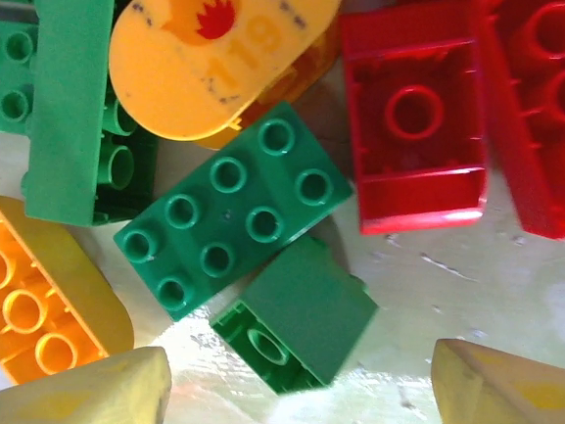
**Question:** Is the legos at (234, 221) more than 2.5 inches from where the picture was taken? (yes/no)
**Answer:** Yes.

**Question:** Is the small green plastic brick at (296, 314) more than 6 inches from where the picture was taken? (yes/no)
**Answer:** No.

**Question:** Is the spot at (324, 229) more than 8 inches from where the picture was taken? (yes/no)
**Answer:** No.

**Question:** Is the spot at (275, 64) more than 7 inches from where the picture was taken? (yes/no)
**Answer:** No.

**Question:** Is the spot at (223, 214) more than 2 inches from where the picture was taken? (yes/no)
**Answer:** Yes.

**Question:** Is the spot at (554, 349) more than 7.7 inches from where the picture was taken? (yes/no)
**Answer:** No.

